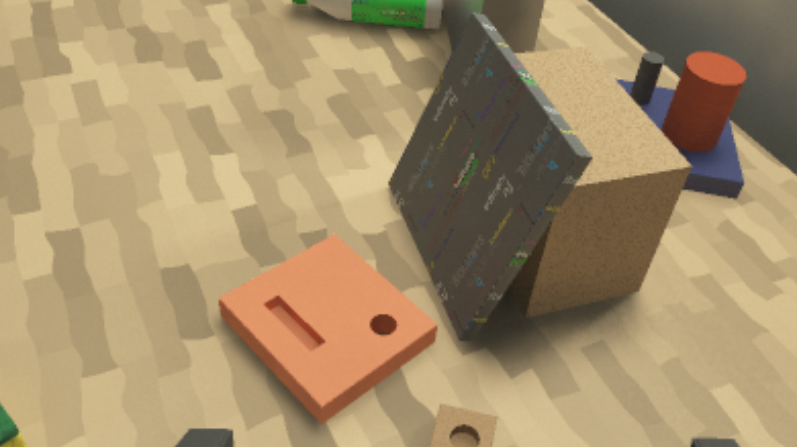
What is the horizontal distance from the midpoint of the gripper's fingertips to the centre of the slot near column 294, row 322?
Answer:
229 millimeters
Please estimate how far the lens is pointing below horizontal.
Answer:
44 deg
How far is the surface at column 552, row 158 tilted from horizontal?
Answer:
71 deg
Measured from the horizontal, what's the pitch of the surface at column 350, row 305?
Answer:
0 deg
